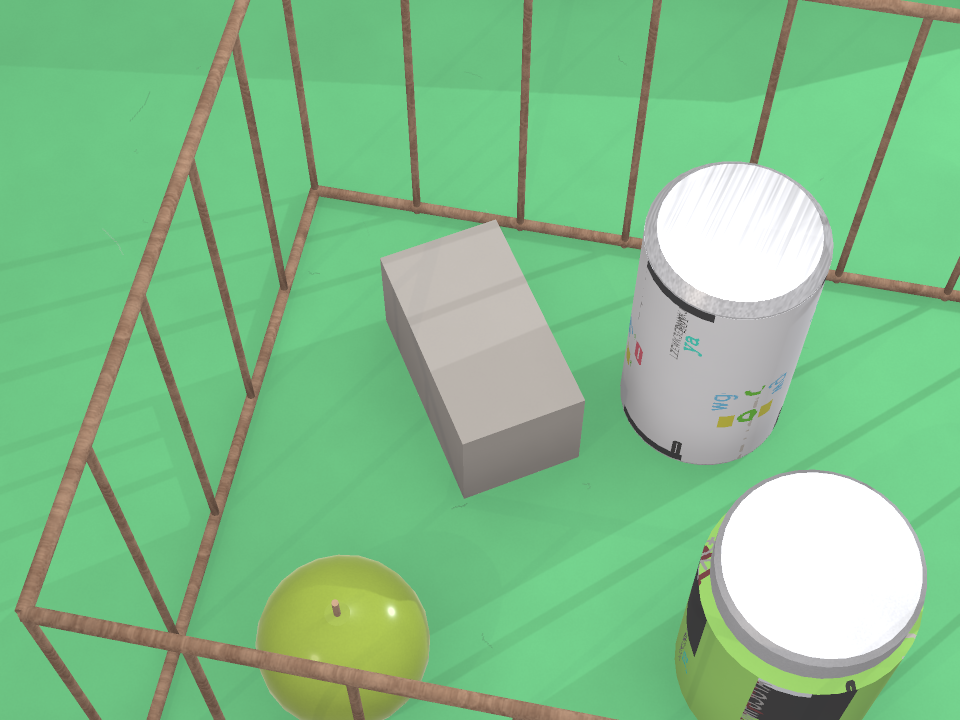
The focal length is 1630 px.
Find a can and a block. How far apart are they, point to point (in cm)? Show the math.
Can: pixel (721, 309), depth ~ 55.4 cm
Block: pixel (482, 358), depth ~ 62.6 cm
Offset in the image plane ~ 8.3 cm
Depth offset = 62.6 - 55.4 = 7.2 cm
Distance = sqrt(offset in the image plane**2 + depth offset**2) = sqrt(8.3**2 + 7.2**2) = 11.0 cm
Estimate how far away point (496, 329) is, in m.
0.63
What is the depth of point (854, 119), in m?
0.74
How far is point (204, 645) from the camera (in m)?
0.44
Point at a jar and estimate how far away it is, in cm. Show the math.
Position in the image: (801, 602)
Edges: (690, 595), (925, 595)
Span in the image = 925 - 690 = 235 px
True span ~ 7.7 cm
Depth = focal length * true span / span in the image = 1630 * 7.7 / 235 = 53.4 cm
